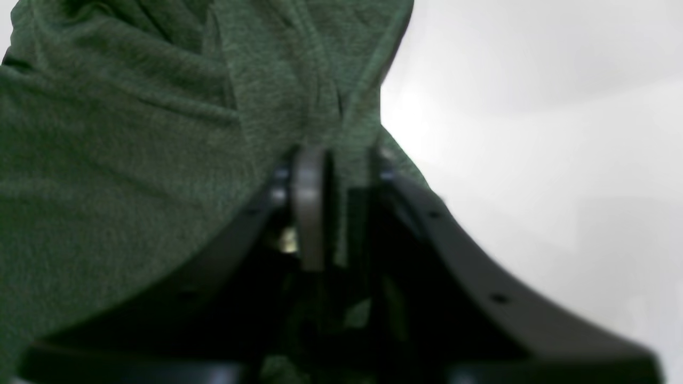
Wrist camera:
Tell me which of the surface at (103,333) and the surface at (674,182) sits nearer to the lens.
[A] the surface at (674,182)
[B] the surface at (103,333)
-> [B] the surface at (103,333)
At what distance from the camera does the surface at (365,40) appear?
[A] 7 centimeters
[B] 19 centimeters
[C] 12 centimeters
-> [C] 12 centimeters
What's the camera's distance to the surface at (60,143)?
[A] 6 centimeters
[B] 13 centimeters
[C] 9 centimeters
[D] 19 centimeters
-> [B] 13 centimeters
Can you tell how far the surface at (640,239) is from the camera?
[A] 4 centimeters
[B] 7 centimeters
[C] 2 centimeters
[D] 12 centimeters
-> [D] 12 centimeters
